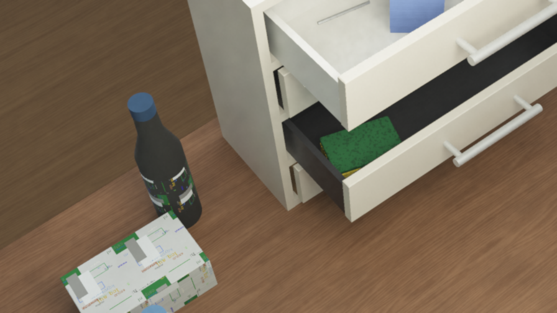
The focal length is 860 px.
Query: How much distance separates the camera from the surface at column 323, row 258?
Result: That's 110.2 cm.
Query: please estimate depth for the box at column 143, row 271
Result: Looks like 104.5 cm.
Query: Estimate depth: the sponge at column 359, row 145.
Result: Around 103.9 cm.
Query: In this picture, how far from the camera is the surface at column 117, row 71?
Result: It's about 219.8 cm away.
Query: What's the depth of the bottle at column 163, row 163 in this frame?
Result: Roughly 103.7 cm from the viewpoint.
